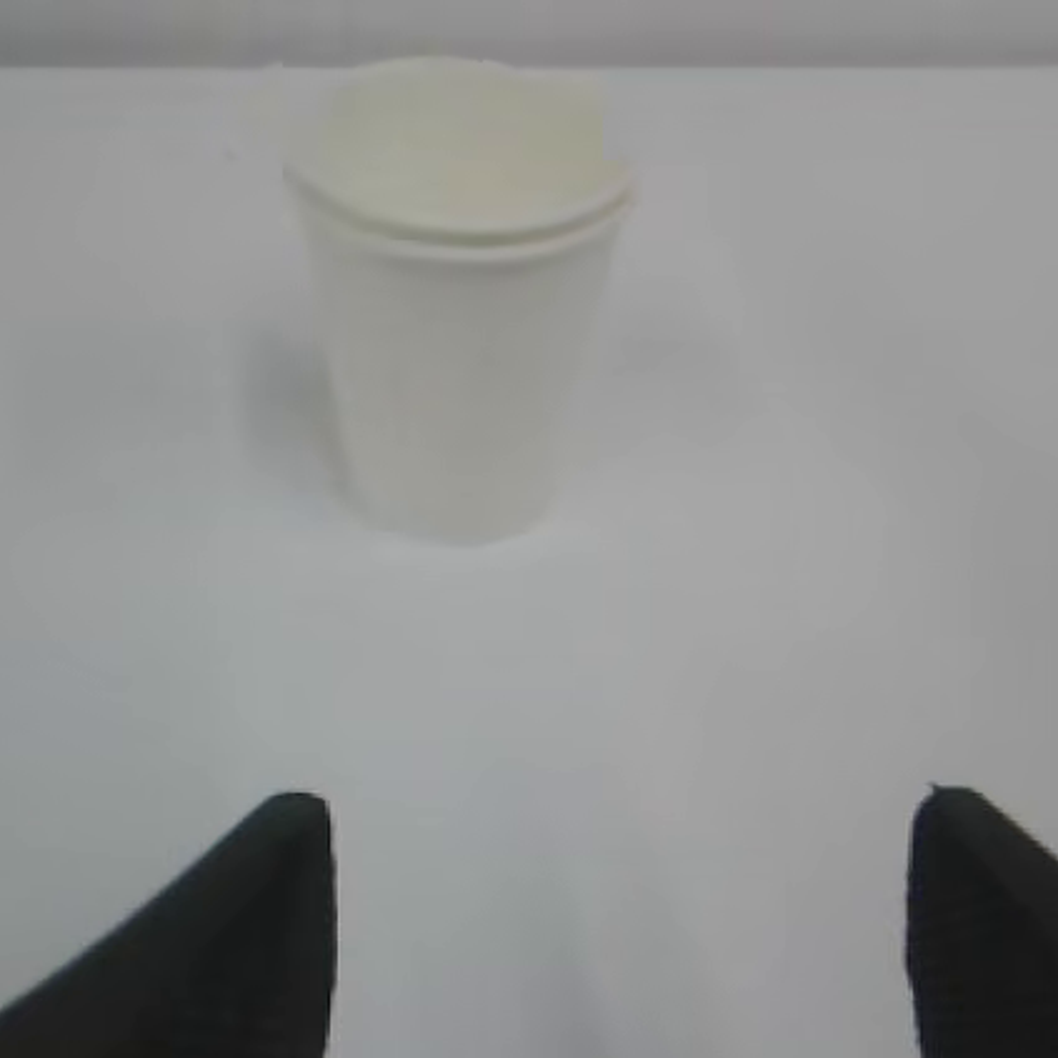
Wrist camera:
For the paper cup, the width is 62 millimeters.
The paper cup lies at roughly 240 millimeters from the camera.
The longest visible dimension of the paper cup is 106 millimeters.
